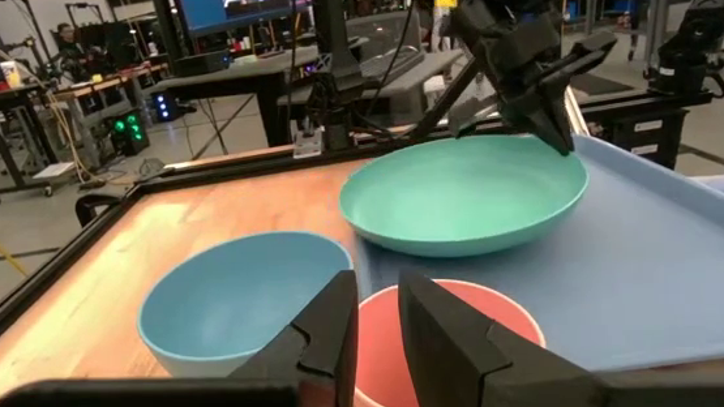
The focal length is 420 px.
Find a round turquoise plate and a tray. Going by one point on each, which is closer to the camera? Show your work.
Round turquoise plate: pixel (455, 197), depth ≈ 51.5 cm
Tray: pixel (626, 282), depth ≈ 33.8 cm
Comparison: 33.8 < 51.5
Closer to the camera: tray
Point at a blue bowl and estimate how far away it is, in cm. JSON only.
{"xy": [223, 301], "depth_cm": 37.6}
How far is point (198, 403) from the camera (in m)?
0.036
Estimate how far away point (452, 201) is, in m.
0.510
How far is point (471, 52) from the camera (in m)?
0.476
